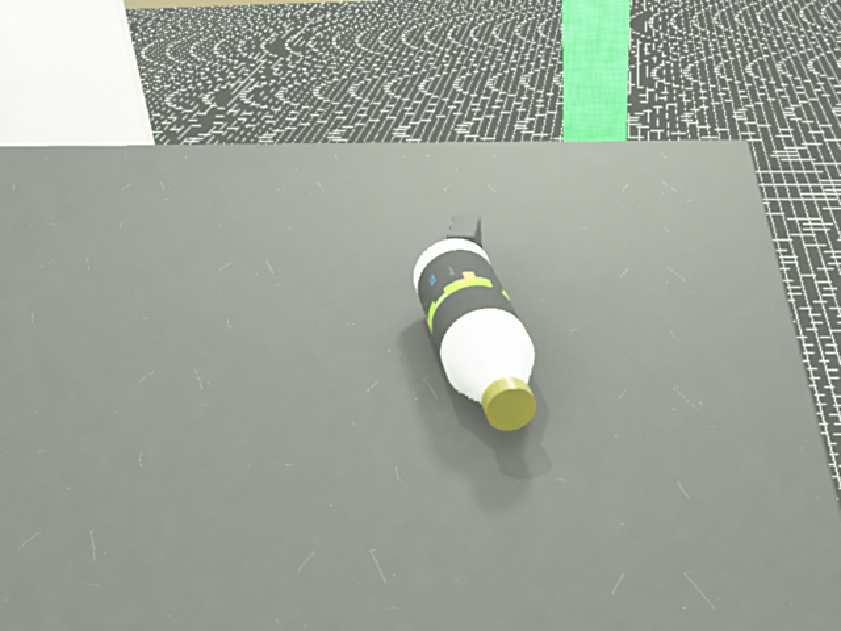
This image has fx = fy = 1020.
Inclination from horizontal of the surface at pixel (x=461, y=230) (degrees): 2
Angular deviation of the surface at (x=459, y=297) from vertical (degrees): 69
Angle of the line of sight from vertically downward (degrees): 59
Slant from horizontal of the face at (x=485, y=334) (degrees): 25
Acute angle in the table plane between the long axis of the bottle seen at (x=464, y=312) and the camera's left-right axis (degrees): 80
